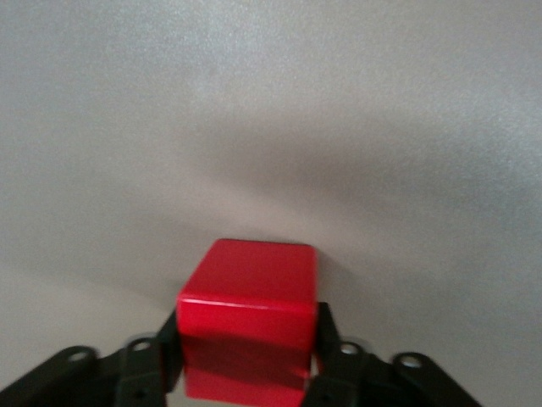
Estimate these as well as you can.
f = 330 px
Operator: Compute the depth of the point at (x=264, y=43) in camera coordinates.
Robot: 5.2 inches
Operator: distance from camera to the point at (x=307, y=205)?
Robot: 5.9 inches
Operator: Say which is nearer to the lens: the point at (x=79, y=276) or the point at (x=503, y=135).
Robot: the point at (x=503, y=135)
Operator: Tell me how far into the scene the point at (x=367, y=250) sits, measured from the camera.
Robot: 6.1 inches
